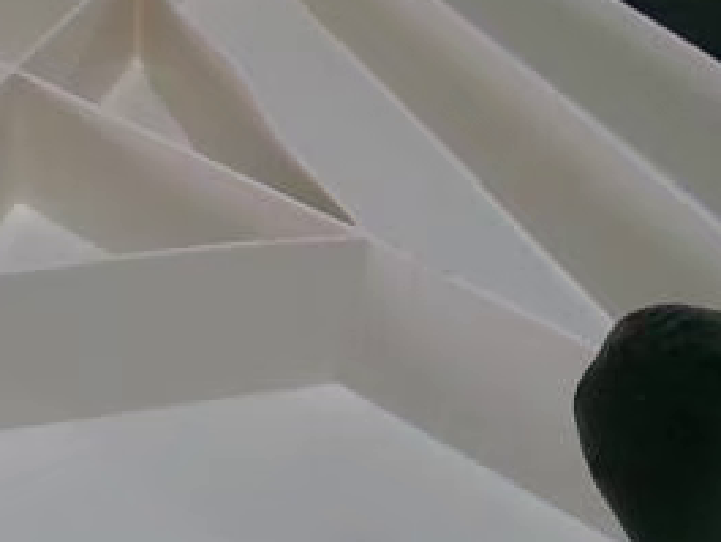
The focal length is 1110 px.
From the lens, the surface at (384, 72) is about 32 cm away.
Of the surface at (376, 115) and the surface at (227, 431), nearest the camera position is the surface at (227, 431).
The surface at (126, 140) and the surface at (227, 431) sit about 6 cm from each other.
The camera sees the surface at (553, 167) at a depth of 25 cm.
